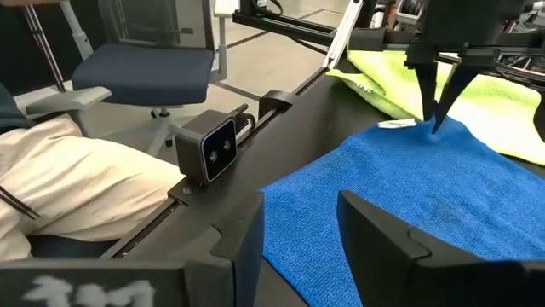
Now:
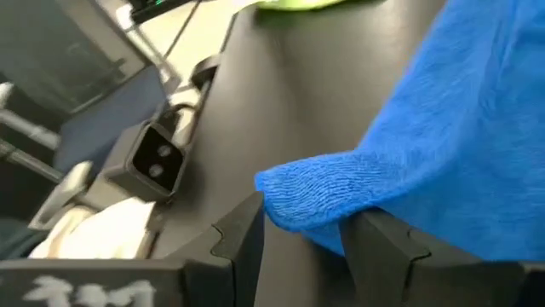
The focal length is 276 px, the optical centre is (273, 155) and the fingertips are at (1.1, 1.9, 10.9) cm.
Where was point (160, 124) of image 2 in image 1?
[233, 122]
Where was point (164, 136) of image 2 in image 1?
[234, 134]
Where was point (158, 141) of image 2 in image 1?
[229, 135]
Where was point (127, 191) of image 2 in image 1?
[177, 157]
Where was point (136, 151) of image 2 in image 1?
[213, 133]
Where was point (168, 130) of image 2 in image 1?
[235, 130]
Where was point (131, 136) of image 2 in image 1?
[215, 118]
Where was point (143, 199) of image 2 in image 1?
[181, 169]
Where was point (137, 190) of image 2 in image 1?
[186, 161]
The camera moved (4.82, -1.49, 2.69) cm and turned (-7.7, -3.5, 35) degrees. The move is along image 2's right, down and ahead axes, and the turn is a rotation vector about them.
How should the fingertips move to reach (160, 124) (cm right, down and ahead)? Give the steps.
Same point in image 1: (233, 122)
Lens distortion: small
With the camera's turn undone = (233, 122) rotated by (7.7, 3.5, -35) degrees = (226, 111)
Parallax in x = 226 - 160 = 66 px
Pixels from centre = 226 - 273 = -47 px
Depth = (focal length · move right - pixels from centre · move ahead) / parallax = (276 · 4.82 - (-47) · 2.69) / 66 = (1330.32 - (-126.43)) / 66 = 1456.75 / 66 = 22.1 cm
Right of the camera = (x - centre x) · depth / focal length = (160 - 273) · 22.1 / 276 = -9.0 cm
Down from the camera = (y - centre y) · depth / focal length = (124 - 155) · 22.1 / 276 = -2.5 cm
Offset = (right, down, depth) - fingertips = (-9.0, -2.5, 22.1) - (1.1, 1.9, 10.9) = (-10.1, -4.4, 11.2) cm
Is that point where the fingertips would close? no
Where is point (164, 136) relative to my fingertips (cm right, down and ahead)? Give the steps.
Same point in image 1: (234, 134)
Lens distortion: small
With the camera's turn undone = (234, 134) rotated by (7.7, 3.5, -35) degrees = (234, 120)
Parallax in x = 234 - 164 = 70 px
Pixels from centre = 234 - 273 = -39 px
Depth = (focal length · move right - pixels from centre · move ahead) / parallax = (276 · 4.82 - (-39) · 2.69) / 70 = (1330.32 - (-104.91)) / 70 = 1435.23 / 70 = 20.5 cm
Right of the camera = (x - centre x) · depth / focal length = (164 - 273) · 20.5 / 276 = -8.1 cm
Down from the camera = (y - centre y) · depth / focal length = (136 - 155) · 20.5 / 276 = -1.4 cm
Offset = (right, down, depth) - fingertips = (-8.1, -1.4, 20.5) - (1.1, 1.9, 10.9) = (-9.2, -3.3, 9.6) cm
Is that point where the fingertips would close? no
